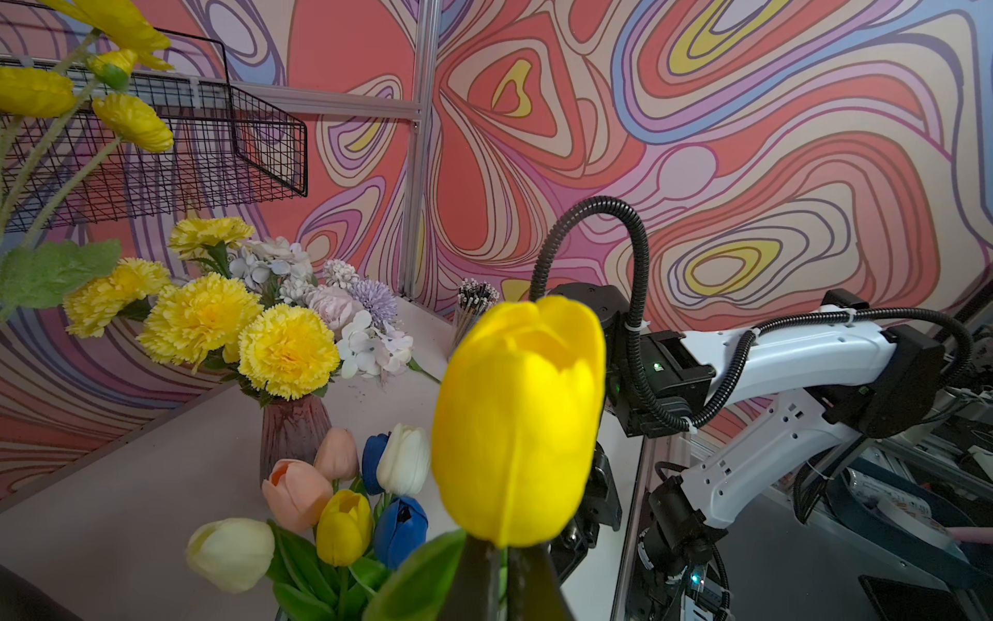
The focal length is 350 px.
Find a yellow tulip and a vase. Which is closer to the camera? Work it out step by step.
Yellow tulip: at (346, 518), depth: about 20.2 cm
Vase: at (295, 421), depth: about 42.1 cm
Depths: 20.2 < 42.1
Closer: yellow tulip
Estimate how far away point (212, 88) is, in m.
0.450
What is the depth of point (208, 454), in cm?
52.5
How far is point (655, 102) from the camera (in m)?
0.591
